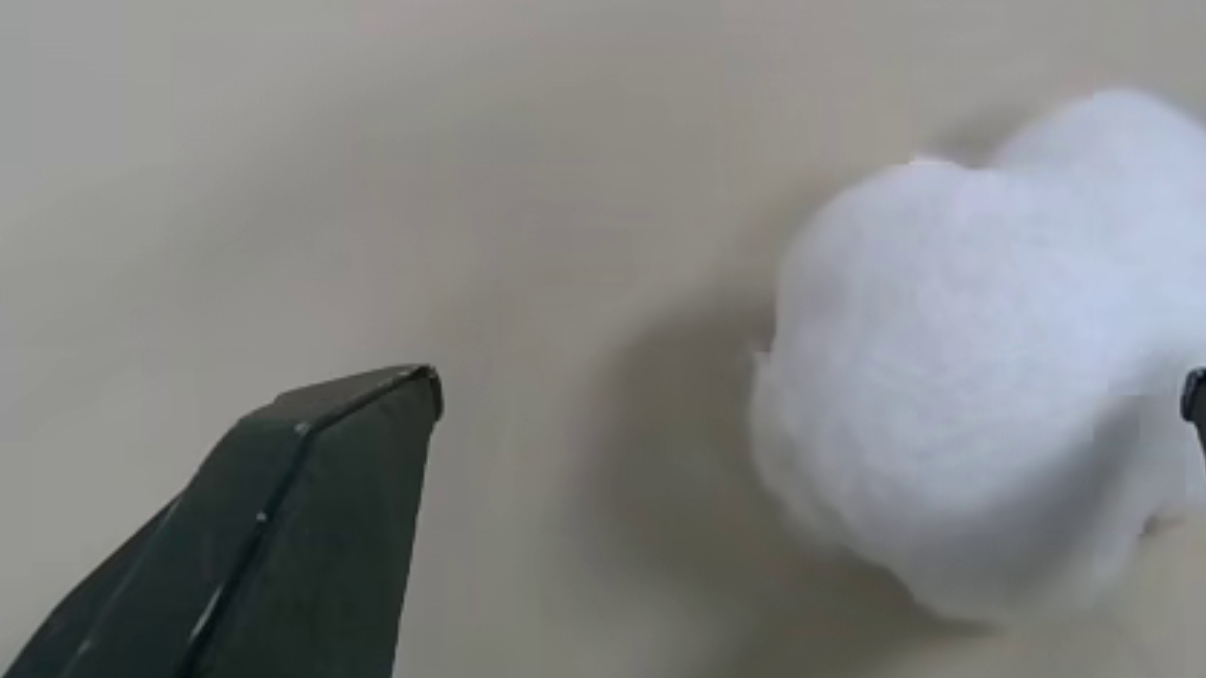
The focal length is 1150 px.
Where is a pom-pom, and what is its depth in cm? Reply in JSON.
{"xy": [1042, 347], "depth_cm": 10.9}
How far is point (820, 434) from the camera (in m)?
0.12
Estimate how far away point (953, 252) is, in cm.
11.4
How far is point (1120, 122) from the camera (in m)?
0.13
